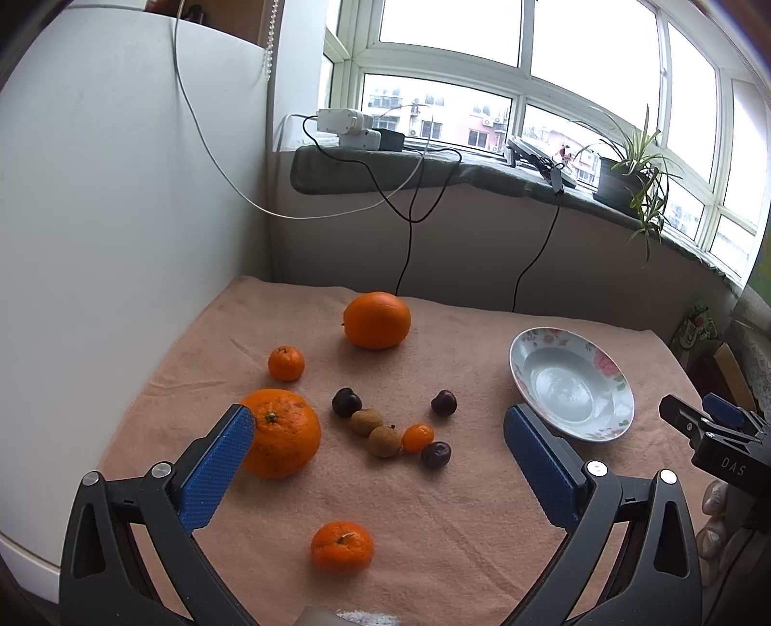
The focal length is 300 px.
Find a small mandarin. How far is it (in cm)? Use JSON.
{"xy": [286, 363], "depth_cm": 27.4}
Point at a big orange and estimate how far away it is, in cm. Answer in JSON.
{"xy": [377, 319], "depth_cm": 31.1}
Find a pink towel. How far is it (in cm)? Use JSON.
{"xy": [433, 519], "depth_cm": 18.3}
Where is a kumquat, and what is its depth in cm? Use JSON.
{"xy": [418, 437], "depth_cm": 23.0}
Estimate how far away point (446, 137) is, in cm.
107.6
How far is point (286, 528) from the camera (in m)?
0.167
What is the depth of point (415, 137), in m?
1.080
